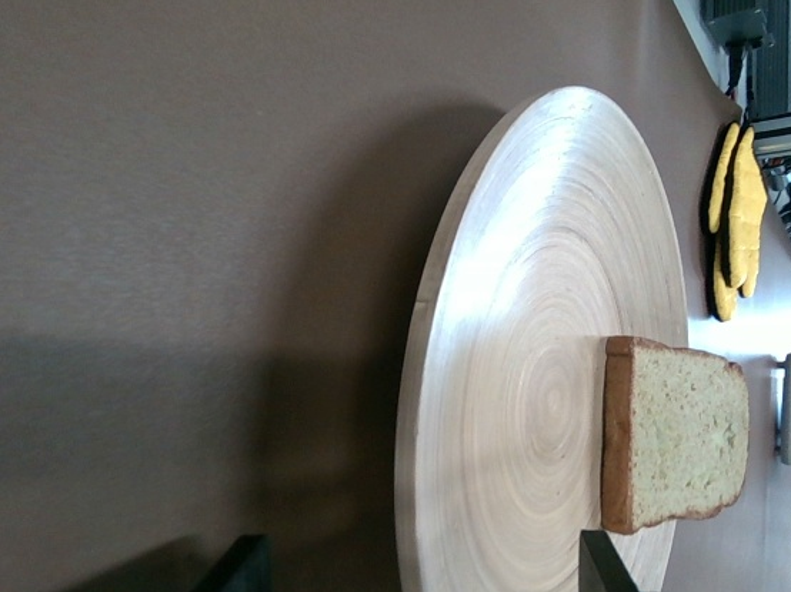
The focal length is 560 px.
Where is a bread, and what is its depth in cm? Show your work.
Position in the image: (677, 402)
Edges: (673, 518), (678, 349)
Span in pixels = √((678 − 673)² + (518 − 349)²) = 169 px
Physical span ≈ 10.8 cm
Distance from the camera = focal length × physical span ÷ span in pixels = 560 × 10.8 ÷ 169 = 35.8 cm
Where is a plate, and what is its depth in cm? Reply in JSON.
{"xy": [553, 258], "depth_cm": 27.3}
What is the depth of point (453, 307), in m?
0.198
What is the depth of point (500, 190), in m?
0.211
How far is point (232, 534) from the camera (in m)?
0.149
